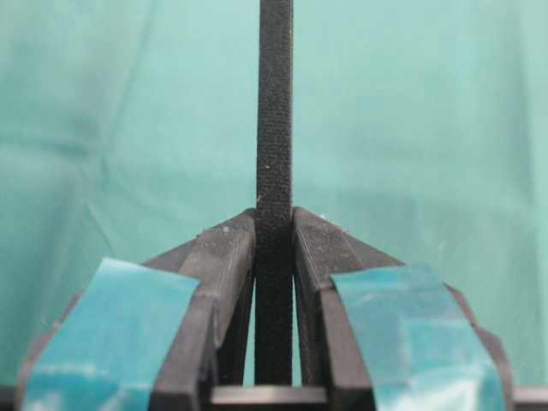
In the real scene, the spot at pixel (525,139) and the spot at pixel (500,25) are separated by 0.090 meters, point to point.
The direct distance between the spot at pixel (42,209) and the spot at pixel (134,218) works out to 0.050 meters.
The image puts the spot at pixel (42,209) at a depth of 0.293 meters.
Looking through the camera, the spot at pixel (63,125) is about 0.316 meters away.
